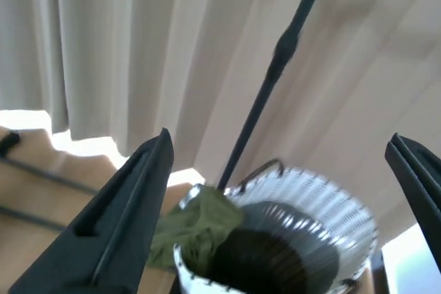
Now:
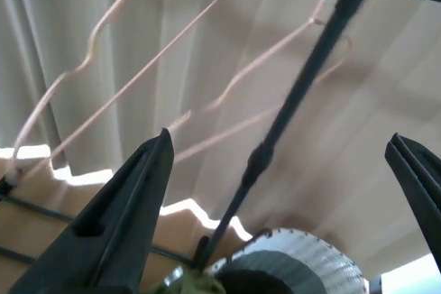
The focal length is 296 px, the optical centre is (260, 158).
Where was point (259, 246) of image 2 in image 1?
[268, 188]
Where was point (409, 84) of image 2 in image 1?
[407, 21]
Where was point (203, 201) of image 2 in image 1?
[204, 171]
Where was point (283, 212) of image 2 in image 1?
hidden
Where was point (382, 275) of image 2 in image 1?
[386, 245]
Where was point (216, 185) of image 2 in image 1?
[219, 150]
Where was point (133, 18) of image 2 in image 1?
out of view
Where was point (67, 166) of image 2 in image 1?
[67, 130]
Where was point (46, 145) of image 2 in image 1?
[47, 111]
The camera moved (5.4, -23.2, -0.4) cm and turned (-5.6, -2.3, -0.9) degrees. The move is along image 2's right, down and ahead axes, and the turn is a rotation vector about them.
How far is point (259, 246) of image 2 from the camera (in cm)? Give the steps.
In image 1: (268, 188)
Lens distortion: small
Without the rotation = (268, 188) rotated by (5.6, 2.3, 0.9) degrees = (280, 159)
Parallax in y = 159 - 246 = -87 px
Pixels from centre = 159 - 158 = 1 px
Depth = (focal length * move down - pixels from centre * move ahead) / parallax = (296 * (-23.2) - 1 * (-0.4)) / (-87) = (-6867.2 - (-0.4)) / (-87) = -6866.8 / (-87) = 78.9 cm
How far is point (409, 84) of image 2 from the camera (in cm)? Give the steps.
In image 1: (407, 21)
Lens distortion: small
Without the rotation = (407, 21) rotated by (5.6, 2.3, 0.9) degrees = (433, -17)
Parallax in y = -17 - 84 = -101 px
Pixels from centre = -17 - 158 = -175 px
Depth = (focal length * move down - pixels from centre * move ahead) / parallax = (296 * (-23.2) - (-175) * (-0.4)) / (-101) = (-6867.2 - 70) / (-101) = -6937.2 / (-101) = 68.7 cm
